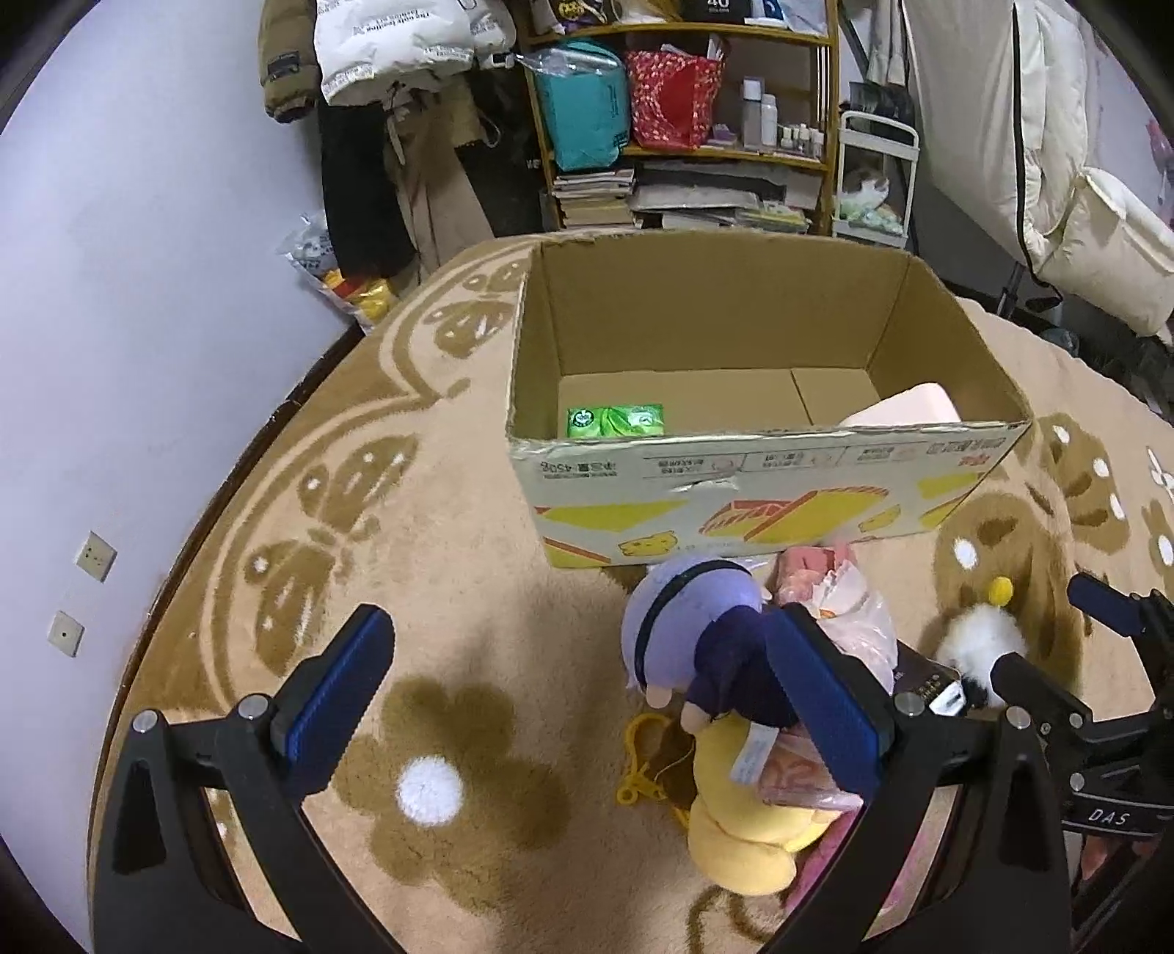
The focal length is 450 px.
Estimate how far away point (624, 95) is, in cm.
72.6
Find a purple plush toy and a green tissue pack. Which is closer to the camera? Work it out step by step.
Purple plush toy: pixel (695, 624), depth ≈ 16.4 cm
Green tissue pack: pixel (625, 419), depth ≈ 24.3 cm
Comparison: 16.4 < 24.3
Closer: purple plush toy
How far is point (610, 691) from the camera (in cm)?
20.0
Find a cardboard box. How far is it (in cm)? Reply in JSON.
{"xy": [760, 339], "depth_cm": 27.9}
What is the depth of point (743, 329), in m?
0.27
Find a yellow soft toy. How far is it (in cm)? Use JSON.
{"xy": [743, 842], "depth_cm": 12.1}
